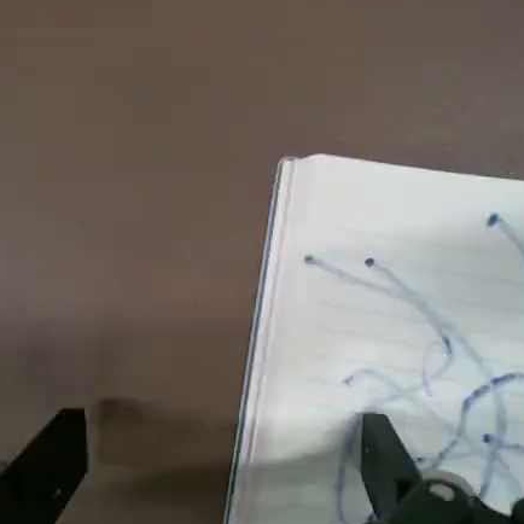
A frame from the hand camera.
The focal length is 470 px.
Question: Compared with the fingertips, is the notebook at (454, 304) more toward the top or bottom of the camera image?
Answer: top

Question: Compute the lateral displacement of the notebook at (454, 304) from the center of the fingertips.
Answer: right: 7.1 cm

